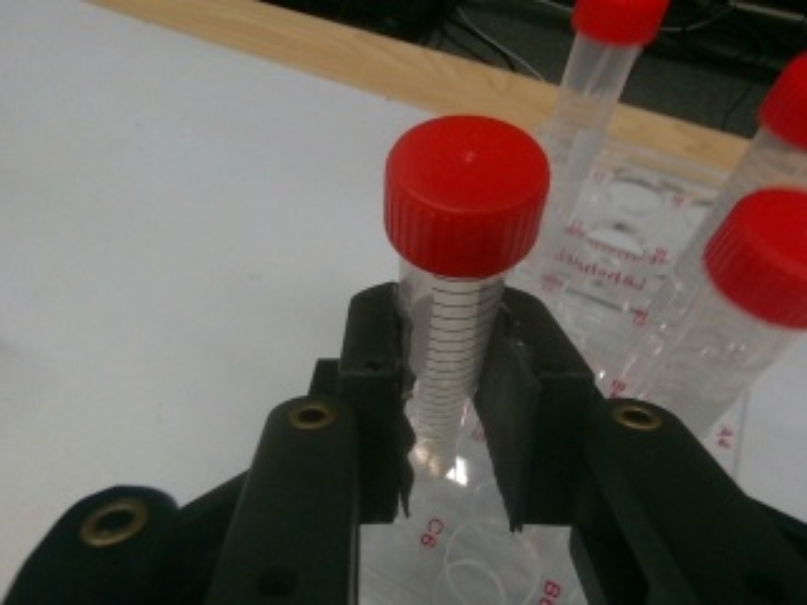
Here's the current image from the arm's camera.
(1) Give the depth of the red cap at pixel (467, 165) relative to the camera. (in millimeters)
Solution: 56 millimeters
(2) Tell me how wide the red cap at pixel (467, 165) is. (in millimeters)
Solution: 16 millimeters
